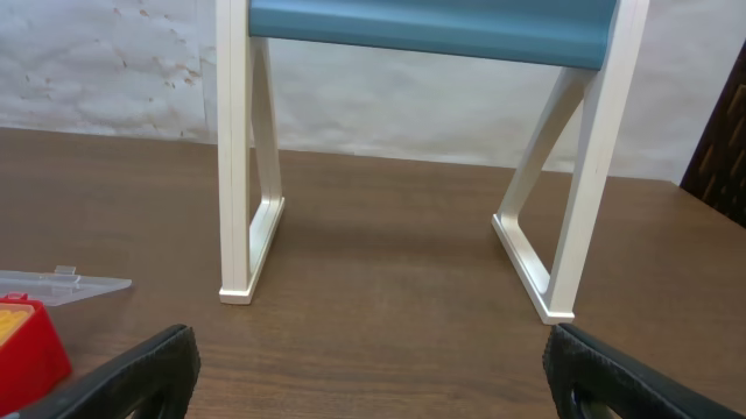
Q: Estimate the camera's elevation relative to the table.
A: It's 25.0 cm up.
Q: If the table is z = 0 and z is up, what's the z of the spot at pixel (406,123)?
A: It's 6.0 cm up.
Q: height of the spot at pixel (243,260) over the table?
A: It's 3.8 cm up.
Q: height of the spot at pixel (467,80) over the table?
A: It's 13.5 cm up.
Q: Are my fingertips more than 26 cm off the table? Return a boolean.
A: False.
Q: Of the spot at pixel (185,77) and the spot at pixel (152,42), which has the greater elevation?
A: It's the spot at pixel (152,42).
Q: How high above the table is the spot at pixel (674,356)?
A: It's 0.0 cm up.
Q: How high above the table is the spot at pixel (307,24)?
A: It's 21.9 cm up.
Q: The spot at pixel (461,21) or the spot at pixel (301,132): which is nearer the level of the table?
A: It's the spot at pixel (301,132).
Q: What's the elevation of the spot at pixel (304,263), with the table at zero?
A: It's 0.0 cm up.
